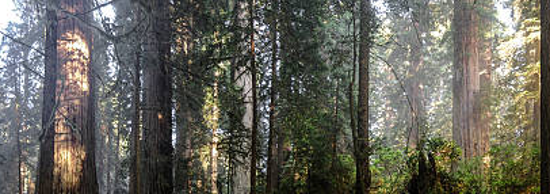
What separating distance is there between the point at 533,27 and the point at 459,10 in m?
2.21

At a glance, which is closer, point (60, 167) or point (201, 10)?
point (60, 167)

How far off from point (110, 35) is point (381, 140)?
21.4 ft

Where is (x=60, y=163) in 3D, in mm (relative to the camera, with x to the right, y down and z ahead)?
(-3550, 1093, 6595)

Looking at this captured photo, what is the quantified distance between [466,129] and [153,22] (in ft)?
34.8

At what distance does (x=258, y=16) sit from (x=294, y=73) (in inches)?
57.5

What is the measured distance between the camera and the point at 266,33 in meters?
9.61

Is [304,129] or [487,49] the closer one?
[304,129]

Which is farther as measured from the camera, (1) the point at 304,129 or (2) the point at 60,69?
(1) the point at 304,129

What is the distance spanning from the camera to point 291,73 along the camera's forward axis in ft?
30.1

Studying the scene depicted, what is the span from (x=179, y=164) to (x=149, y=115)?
252 cm

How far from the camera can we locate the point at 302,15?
9581 millimetres

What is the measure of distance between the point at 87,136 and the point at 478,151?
11.7 meters

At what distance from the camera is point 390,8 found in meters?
9.33

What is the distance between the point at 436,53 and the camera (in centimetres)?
2998

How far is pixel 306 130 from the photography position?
10467mm

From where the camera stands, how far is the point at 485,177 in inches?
363

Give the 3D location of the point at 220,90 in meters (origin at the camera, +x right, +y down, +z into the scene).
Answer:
(-1.36, -0.17, 10.17)

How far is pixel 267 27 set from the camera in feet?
30.7

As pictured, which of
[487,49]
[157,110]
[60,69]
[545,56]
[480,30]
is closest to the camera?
[545,56]

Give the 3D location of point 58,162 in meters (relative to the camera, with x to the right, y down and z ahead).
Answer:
(-3.57, 1.07, 6.60)

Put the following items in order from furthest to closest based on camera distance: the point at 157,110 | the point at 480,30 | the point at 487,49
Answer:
the point at 487,49, the point at 480,30, the point at 157,110

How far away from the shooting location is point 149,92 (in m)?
8.87
